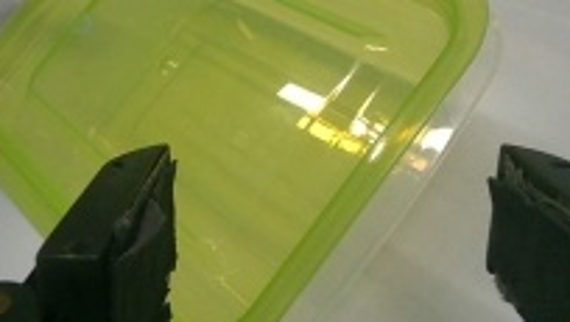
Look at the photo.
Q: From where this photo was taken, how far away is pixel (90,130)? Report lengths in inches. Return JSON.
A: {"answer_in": 9.3}
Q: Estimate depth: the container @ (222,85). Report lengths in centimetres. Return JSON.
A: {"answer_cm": 21.9}
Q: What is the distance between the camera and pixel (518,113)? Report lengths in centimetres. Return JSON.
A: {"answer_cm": 17.2}
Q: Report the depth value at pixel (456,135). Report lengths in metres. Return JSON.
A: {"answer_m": 0.176}
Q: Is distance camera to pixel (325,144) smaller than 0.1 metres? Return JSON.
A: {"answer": false}
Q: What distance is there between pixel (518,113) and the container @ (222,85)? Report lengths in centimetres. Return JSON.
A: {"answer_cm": 10.1}
